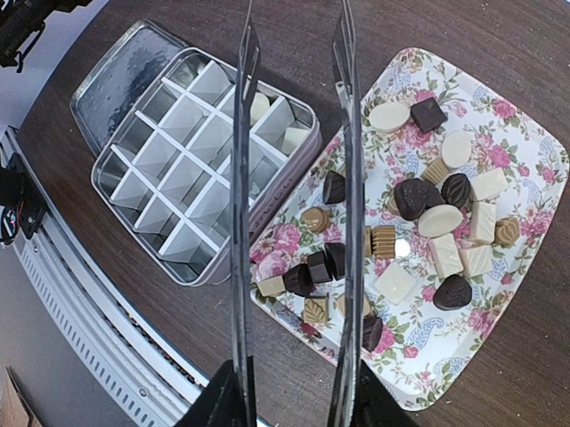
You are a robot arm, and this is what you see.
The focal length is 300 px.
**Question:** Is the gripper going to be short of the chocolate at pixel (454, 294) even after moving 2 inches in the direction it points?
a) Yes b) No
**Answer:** a) Yes

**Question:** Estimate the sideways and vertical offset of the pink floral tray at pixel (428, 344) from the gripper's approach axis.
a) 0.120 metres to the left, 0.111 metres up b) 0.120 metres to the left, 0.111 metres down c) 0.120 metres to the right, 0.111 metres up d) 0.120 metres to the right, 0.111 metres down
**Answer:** d) 0.120 metres to the right, 0.111 metres down

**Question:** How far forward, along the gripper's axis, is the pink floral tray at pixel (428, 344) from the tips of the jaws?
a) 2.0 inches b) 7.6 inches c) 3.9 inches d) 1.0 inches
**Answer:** c) 3.9 inches

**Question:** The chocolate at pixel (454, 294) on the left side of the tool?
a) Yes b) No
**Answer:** b) No

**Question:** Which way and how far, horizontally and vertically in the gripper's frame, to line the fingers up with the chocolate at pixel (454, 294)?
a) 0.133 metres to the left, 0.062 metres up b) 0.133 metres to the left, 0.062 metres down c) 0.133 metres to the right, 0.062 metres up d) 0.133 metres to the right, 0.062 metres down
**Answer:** d) 0.133 metres to the right, 0.062 metres down

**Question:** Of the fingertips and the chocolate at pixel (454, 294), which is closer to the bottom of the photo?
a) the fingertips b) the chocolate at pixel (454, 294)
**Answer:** a) the fingertips

